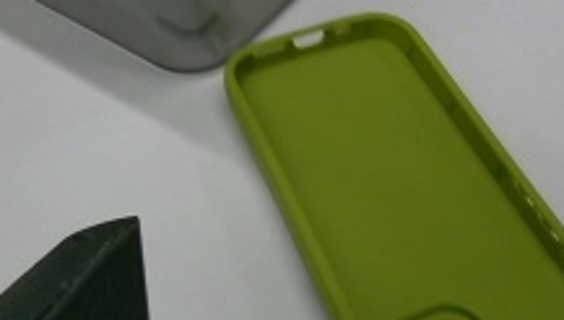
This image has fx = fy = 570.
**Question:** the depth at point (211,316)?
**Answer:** 16.2 cm.

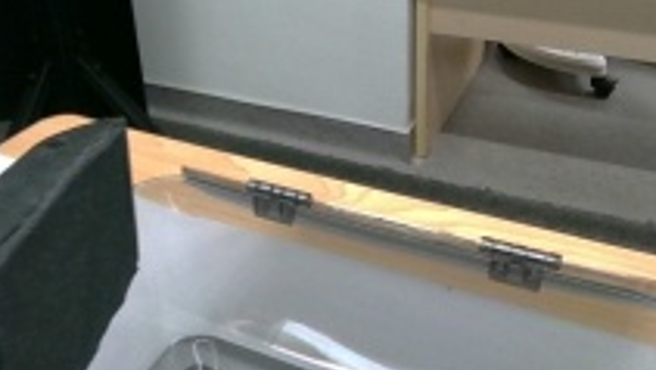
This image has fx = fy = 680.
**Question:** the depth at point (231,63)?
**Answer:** 166.7 cm.

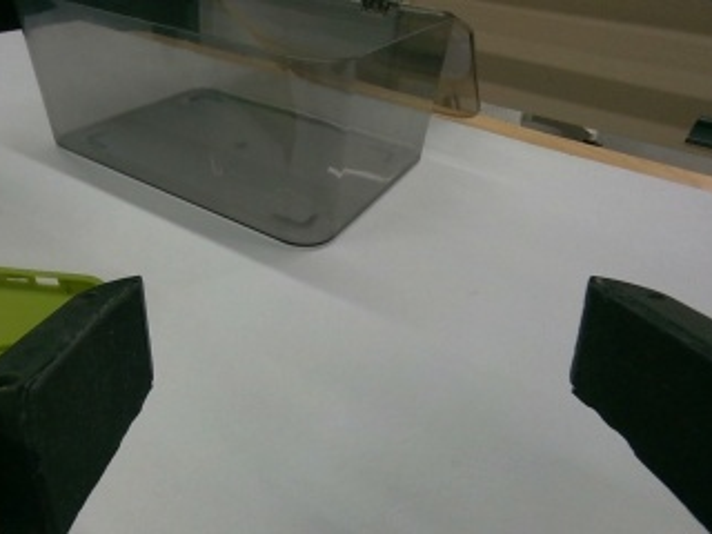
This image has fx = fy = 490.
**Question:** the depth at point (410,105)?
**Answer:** 29.2 cm.

